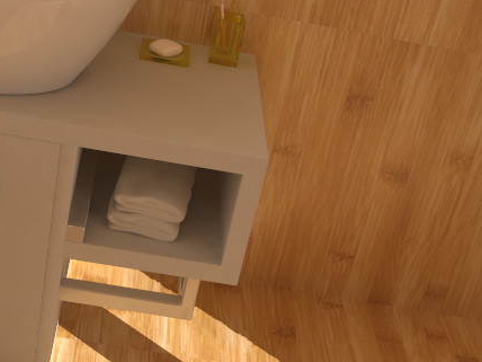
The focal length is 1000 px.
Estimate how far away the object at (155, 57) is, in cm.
202.4
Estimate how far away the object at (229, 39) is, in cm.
203.5
